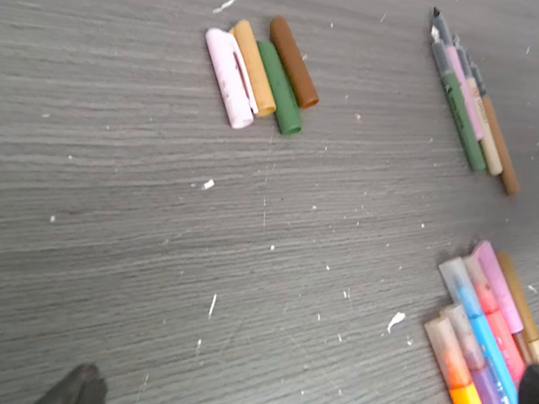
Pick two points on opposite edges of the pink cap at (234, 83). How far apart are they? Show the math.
True span ≈ 6.0 cm
Opposite edges: (218, 29), (247, 126)
Span in the image = √((247 - 218)² + (126 - 29)²) = 101 px
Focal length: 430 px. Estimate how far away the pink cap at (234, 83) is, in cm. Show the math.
Depth = focal length · true span / span in the image = 430 · 6.0 / 101 = 25.5 cm
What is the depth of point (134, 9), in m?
0.248
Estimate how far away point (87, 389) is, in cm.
9.0
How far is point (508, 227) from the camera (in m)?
0.342
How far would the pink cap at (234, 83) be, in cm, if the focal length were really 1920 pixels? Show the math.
Depth = focal length · true span / span in the image = 1920 · 6.0 / 101 = 114.1 cm
